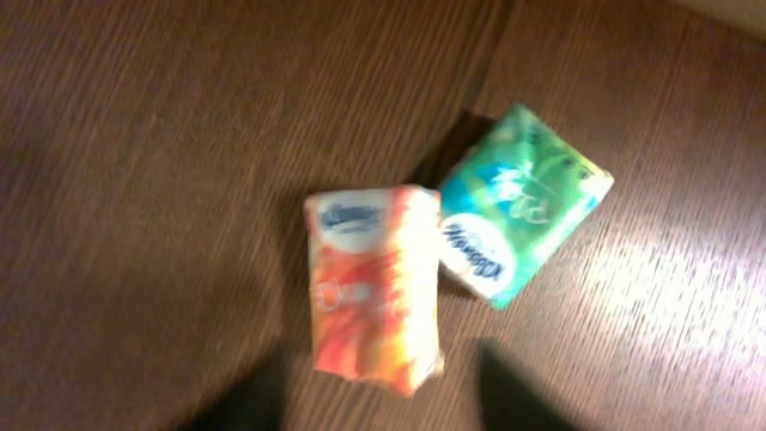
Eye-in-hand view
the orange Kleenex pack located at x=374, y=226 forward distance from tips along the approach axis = 6 centimeters.
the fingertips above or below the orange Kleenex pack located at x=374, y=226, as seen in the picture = Below.
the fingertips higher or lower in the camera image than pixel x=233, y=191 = Lower.
